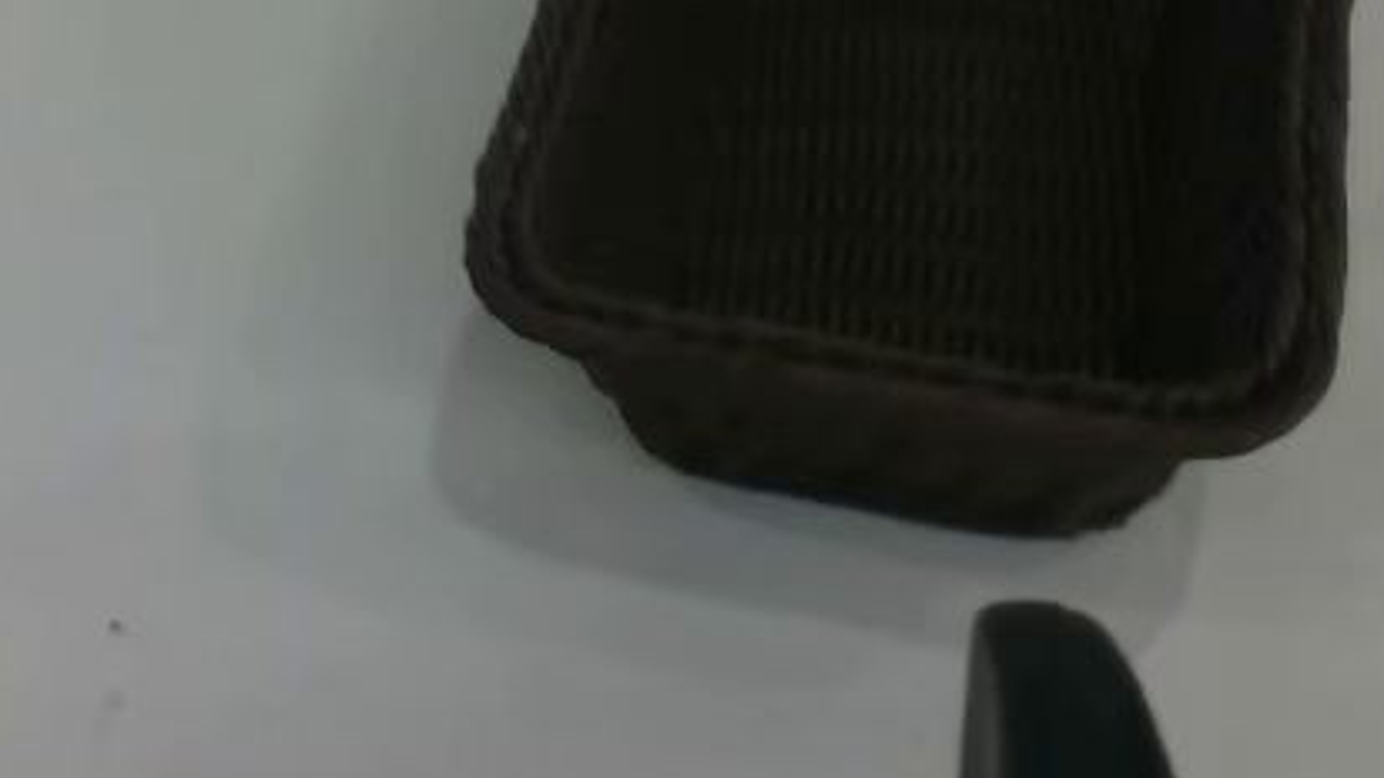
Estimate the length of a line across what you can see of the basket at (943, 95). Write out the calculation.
Actual size ~ 19.8 cm
Edge pixels: (539, 6), (1346, 114)
Apparent size = sqrt((1346 - 539)**2 + (114 - 6)**2) = 814 px
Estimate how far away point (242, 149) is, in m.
0.619
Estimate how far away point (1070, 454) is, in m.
0.460
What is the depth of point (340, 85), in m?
0.636
